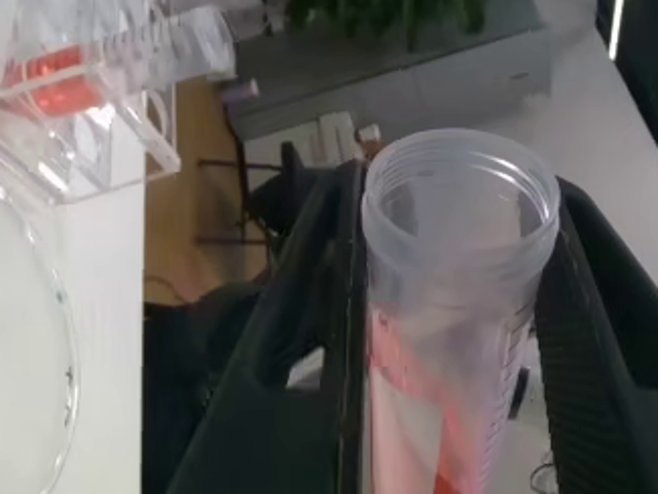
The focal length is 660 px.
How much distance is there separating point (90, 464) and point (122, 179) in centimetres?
18.9

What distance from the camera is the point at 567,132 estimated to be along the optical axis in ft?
11.660

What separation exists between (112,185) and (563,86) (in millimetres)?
3680

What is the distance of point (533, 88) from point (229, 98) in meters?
1.633

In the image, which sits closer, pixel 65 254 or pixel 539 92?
pixel 65 254

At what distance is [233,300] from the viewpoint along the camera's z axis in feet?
3.788

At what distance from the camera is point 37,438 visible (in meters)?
0.306

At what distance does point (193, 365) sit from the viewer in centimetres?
89.6

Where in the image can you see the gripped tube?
(452,324)

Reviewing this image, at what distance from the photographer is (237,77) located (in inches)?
134.98

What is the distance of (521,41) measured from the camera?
3202mm

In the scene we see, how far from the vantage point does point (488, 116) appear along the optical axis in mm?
3669

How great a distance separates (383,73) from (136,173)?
9.590 ft

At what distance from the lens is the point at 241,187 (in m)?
3.362

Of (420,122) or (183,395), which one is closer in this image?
(183,395)

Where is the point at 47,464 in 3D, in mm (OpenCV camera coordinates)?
(-123, 96, 307)

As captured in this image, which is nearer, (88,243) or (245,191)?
(88,243)

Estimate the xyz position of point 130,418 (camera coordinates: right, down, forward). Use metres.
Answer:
(-0.109, 0.095, 0.383)
